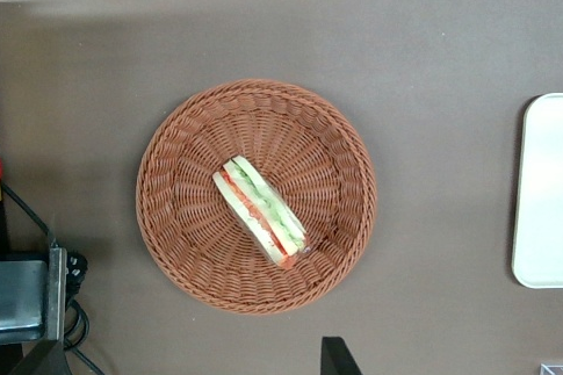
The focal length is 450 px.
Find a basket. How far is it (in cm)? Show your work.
Pixel: (183, 232)
Endpoints: (136, 197), (376, 197)
Size in the image = 376 - 136 = 240 px
Physical size: about 29.2 cm
Distance from the camera = focal length * physical size / size in the image = 450 * 29.2 / 240 = 54.8 cm
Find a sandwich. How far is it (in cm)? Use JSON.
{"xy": [260, 211], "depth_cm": 51.2}
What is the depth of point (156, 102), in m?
0.584
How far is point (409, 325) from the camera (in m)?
0.631
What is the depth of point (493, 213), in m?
0.606
